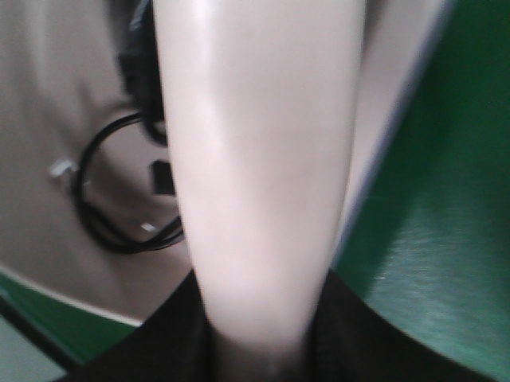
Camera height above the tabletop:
17 centimeters
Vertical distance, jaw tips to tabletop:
7 centimeters
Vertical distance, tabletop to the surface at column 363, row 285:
0 centimeters
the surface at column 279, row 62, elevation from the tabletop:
10 centimeters
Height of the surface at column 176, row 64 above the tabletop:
10 centimeters
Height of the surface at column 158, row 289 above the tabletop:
3 centimeters
